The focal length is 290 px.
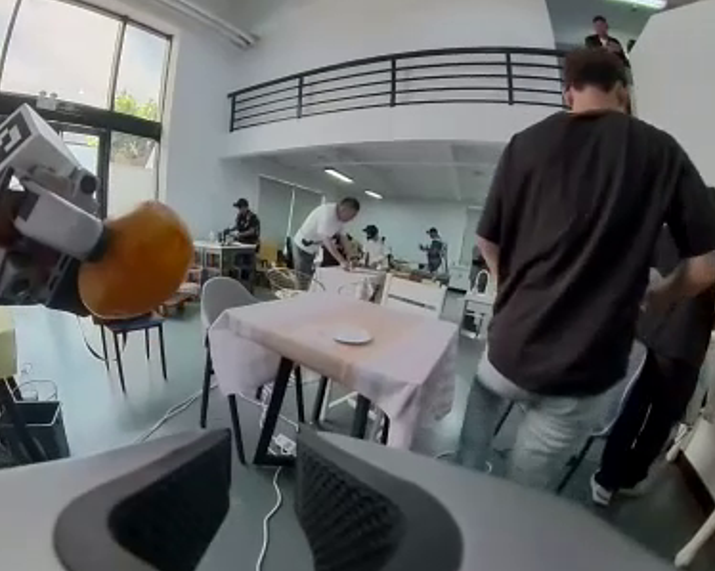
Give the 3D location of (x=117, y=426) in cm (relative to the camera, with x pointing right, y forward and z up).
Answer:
(-120.5, 107.2, -76.7)

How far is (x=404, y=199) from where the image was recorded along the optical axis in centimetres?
711.8

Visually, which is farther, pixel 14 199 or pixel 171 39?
pixel 171 39

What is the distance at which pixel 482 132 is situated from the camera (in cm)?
330.3

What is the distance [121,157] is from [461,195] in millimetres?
6914

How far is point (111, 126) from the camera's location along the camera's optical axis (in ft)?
9.321

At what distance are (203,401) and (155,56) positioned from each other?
17.480 feet

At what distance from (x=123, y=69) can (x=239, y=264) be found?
3.598 metres

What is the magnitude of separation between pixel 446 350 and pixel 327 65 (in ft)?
15.066

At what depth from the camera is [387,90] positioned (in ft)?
11.994

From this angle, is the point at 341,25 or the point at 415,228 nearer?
the point at 341,25

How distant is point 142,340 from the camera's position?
2012 mm

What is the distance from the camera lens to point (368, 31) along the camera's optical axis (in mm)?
3591

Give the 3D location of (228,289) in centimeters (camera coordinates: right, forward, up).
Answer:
(-66.1, 139.3, -1.8)

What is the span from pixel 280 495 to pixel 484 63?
15.220 feet

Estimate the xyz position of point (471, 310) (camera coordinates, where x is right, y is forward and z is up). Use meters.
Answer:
(1.513, 3.919, -0.319)

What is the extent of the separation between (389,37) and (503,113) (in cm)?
191.8

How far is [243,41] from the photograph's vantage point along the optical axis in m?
4.103

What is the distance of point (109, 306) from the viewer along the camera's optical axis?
0.440 feet

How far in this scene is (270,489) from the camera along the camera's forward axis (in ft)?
3.339

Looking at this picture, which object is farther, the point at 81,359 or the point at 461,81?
the point at 461,81

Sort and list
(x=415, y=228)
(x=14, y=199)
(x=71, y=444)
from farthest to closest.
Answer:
1. (x=415, y=228)
2. (x=71, y=444)
3. (x=14, y=199)

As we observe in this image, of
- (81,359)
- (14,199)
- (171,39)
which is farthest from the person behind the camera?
(171,39)
